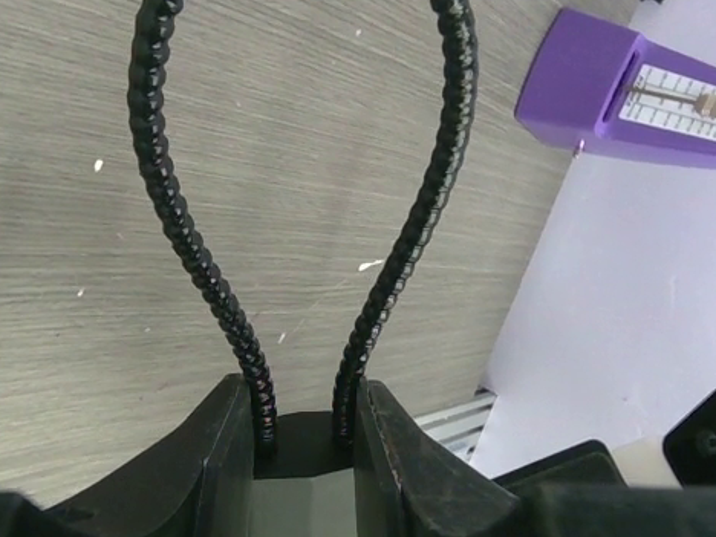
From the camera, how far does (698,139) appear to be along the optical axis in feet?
1.67

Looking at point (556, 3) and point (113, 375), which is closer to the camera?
point (113, 375)

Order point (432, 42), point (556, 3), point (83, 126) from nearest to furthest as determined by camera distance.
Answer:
point (83, 126) < point (432, 42) < point (556, 3)

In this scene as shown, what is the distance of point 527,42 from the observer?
1.760ft

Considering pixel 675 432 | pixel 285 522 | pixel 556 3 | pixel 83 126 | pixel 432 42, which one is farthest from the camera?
pixel 556 3

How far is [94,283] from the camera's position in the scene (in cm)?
31.2

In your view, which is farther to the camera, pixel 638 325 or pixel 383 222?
pixel 638 325

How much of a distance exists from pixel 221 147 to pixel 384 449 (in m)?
0.27

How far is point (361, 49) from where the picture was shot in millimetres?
394

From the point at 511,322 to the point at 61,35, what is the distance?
612mm

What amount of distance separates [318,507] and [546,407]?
0.66 m

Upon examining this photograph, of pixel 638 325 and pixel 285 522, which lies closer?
pixel 285 522

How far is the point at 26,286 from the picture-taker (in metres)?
0.28

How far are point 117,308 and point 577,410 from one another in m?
0.56

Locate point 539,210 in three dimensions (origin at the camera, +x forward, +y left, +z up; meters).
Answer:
(0.677, -0.179, 0.057)

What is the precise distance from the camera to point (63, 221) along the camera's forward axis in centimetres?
28.8

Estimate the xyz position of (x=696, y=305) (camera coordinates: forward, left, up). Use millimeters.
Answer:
(667, -330, -37)

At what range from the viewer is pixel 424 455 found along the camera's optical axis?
3.70 inches

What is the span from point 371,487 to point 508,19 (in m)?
0.47

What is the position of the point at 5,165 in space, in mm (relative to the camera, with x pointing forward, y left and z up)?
(259, 143, 42)

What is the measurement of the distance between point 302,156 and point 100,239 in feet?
0.44

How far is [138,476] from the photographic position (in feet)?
0.27

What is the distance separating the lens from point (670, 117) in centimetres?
51.7
